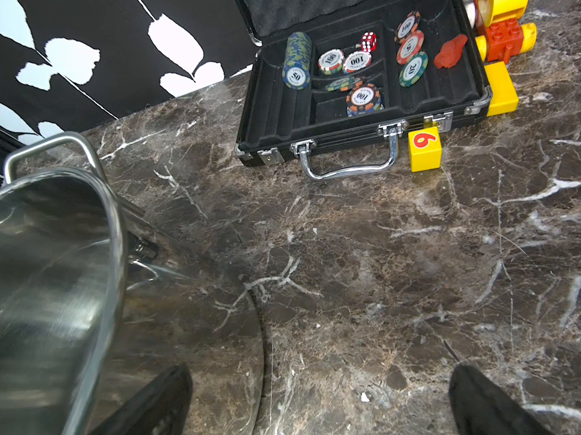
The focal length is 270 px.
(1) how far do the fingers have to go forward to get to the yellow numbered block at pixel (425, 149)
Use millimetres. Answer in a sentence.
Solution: To be level with the yellow numbered block at pixel (425, 149), the gripper must still advance 195 millimetres.
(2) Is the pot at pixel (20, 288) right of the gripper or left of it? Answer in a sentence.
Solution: Horizontally, the pot at pixel (20, 288) is offset from the gripper to the left.
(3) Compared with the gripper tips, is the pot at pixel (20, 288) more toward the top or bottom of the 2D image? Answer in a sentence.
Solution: The pot at pixel (20, 288) is closer to the top edge than the gripper tips.
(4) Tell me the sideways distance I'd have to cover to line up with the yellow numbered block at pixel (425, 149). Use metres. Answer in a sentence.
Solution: The horizontal offset in the image from the tool tip to the yellow numbered block at pixel (425, 149) is 0.101 metres right.
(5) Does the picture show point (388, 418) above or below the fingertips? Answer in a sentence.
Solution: Point (388, 418) appears below the fingertips in the picture.
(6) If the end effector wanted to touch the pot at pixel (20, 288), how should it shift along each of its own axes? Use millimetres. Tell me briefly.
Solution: Move 270 millimetres left, 68 millimetres down and 127 millimetres forward.
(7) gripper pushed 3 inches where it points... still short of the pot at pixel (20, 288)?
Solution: Yes.
